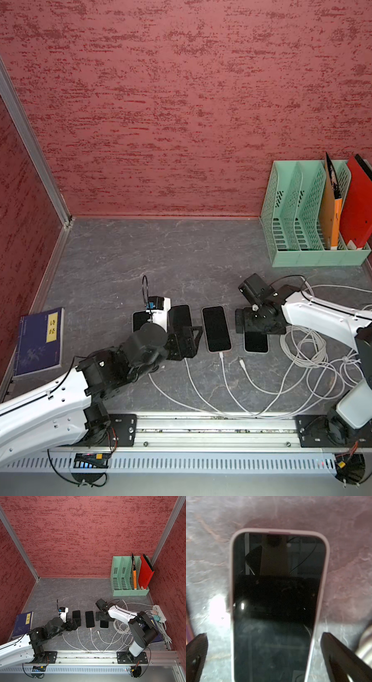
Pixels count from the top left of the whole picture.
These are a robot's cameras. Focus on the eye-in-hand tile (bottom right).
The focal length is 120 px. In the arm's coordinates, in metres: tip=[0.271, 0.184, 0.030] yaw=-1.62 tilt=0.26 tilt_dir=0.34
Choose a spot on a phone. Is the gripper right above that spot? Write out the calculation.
Phone: pixel (276, 596)
Going straight down, the gripper lands at: (264, 627)
Offset right in the picture ≈ 0.010 m
Offset up in the picture ≈ 0.029 m
Picture right, in the arm's axes = (cos(yaw), sin(yaw)) = (cos(-1.62), sin(-1.62)) = (-0.049, -0.999)
Picture up, in the arm's axes = (-sin(yaw), cos(yaw)) = (0.999, -0.049)
Move = offset right * picture right + offset up * picture up = 0.010 * (-0.049, -0.999) + 0.029 * (0.999, -0.049) = (0.028, -0.011) m
Target = tip + move = (0.271, 0.184) + (0.028, -0.011) = (0.299, 0.173) m
Length of the move = sqrt(0.028^2 + (-0.011)^2) = 0.030 m
Lined up (within 0.02 m)? 0.030 >= 0.02, so no
